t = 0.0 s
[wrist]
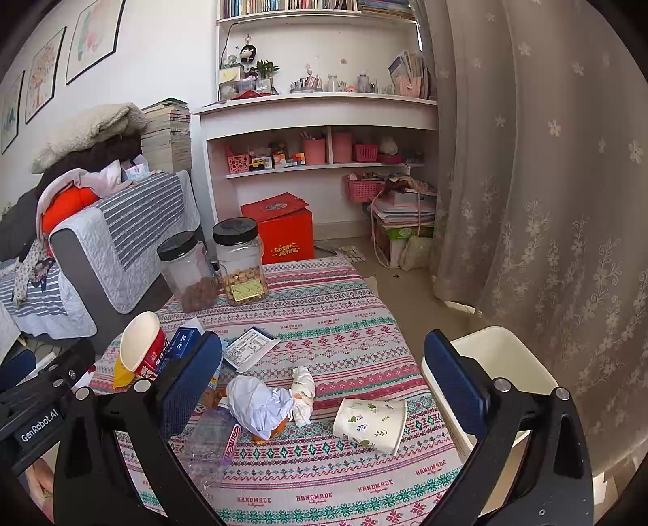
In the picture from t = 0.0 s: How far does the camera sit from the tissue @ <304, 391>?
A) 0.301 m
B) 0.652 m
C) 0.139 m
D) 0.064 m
A
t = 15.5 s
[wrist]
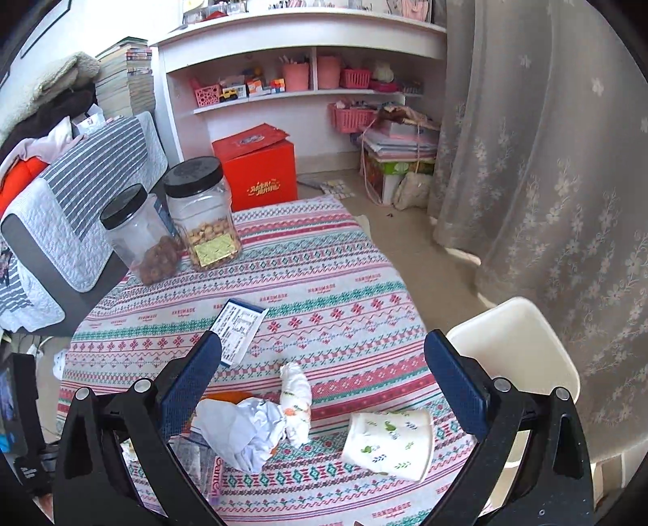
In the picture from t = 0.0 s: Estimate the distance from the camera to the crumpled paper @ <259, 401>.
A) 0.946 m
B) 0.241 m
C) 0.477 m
B
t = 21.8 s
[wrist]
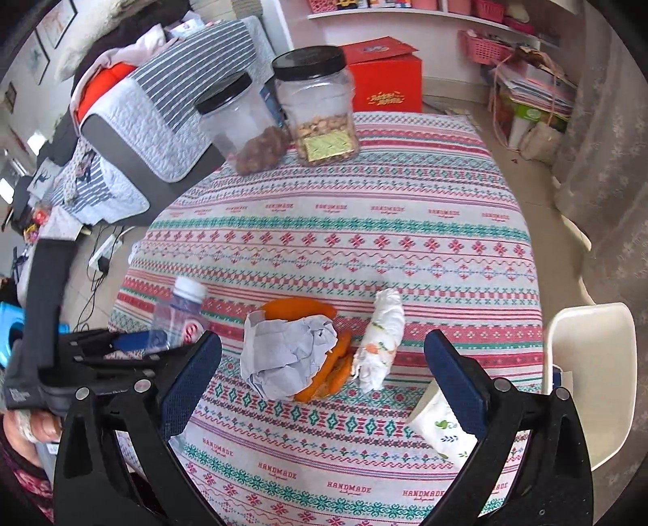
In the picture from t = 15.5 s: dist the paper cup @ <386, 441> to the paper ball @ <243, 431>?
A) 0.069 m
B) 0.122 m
B
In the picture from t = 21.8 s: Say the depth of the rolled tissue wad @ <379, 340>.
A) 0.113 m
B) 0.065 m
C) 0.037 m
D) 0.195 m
D
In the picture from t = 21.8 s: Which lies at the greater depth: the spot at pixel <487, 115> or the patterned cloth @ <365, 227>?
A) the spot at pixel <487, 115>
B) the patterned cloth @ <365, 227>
A
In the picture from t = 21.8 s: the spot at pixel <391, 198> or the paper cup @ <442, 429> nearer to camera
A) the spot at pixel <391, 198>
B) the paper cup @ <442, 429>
B
